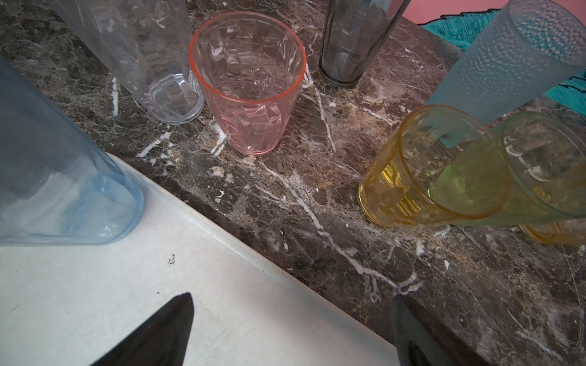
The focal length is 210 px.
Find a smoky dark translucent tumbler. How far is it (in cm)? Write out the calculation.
Position in the image: (361, 22)
Edge pixels: (327, 13), (379, 48)
Span in pixels = √((379 − 327)² + (48 − 13)²) = 63 px
Physical span ≈ 6.6 cm
Depth = focal length × physical span ÷ span in pixels = 210 × 6.6 ÷ 63 = 22.0 cm
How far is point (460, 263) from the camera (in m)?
0.22
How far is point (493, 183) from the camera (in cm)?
14.9
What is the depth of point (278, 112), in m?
0.16
